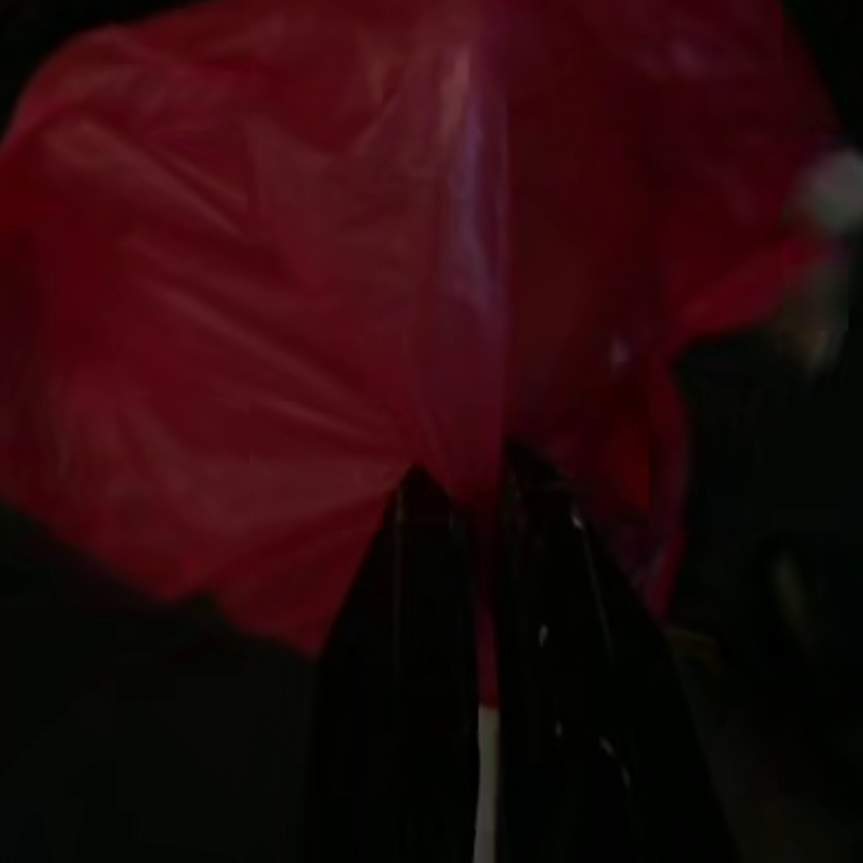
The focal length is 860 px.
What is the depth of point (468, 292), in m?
0.100
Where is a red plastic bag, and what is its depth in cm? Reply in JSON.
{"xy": [325, 229], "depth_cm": 11.3}
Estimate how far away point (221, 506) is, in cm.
13.4
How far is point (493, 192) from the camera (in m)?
0.101
